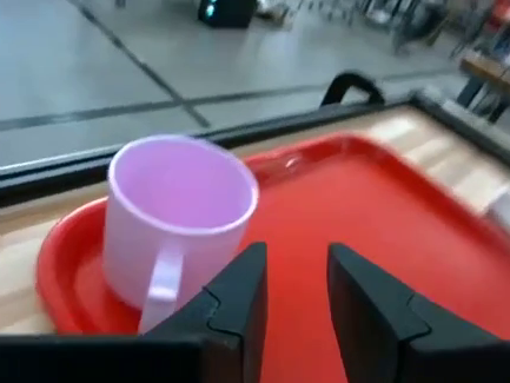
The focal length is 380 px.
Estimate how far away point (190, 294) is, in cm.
24.3
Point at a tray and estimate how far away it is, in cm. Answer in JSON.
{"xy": [344, 195], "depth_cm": 45.4}
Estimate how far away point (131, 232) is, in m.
0.205
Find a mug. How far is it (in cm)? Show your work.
Location: (183, 186)
Opposite edges: (104, 272), (231, 153)
Span in the image = √((231 − 104)² + (272 − 153)²) = 174 px
Actual span ≈ 11.5 cm
Depth = focal length × actual span / span in the image = 380 × 11.5 / 174 = 25.1 cm
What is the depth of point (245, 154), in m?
0.453
